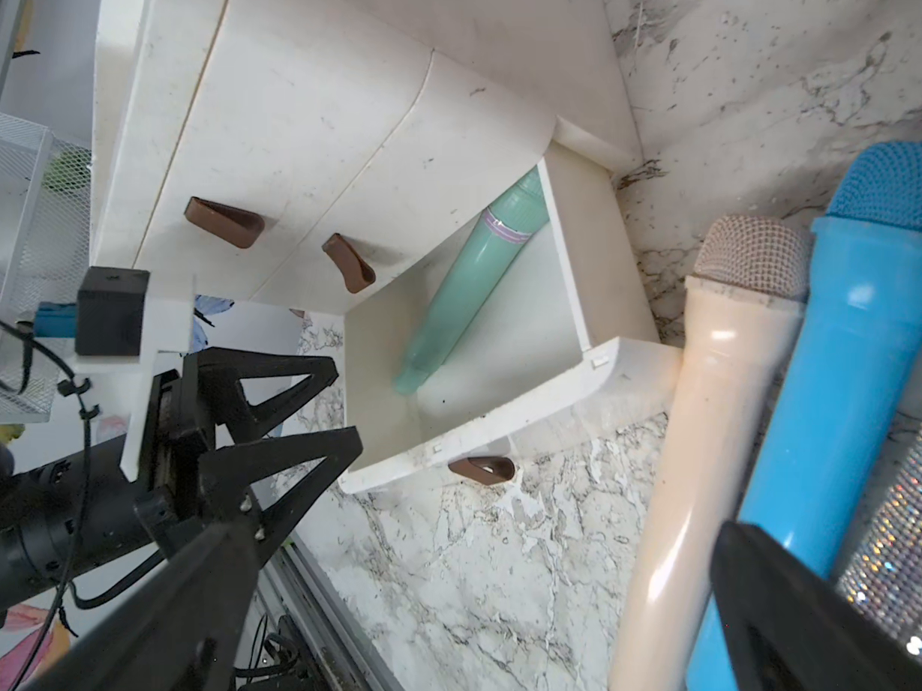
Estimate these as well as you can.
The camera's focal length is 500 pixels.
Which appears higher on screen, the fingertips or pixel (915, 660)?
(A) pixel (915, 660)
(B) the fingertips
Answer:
B
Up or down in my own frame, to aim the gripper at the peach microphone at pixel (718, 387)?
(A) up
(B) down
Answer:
B
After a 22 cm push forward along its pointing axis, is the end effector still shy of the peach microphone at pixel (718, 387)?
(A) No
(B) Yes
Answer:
A
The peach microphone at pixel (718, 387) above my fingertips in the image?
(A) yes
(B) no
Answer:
A
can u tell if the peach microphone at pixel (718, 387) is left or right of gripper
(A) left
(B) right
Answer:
B
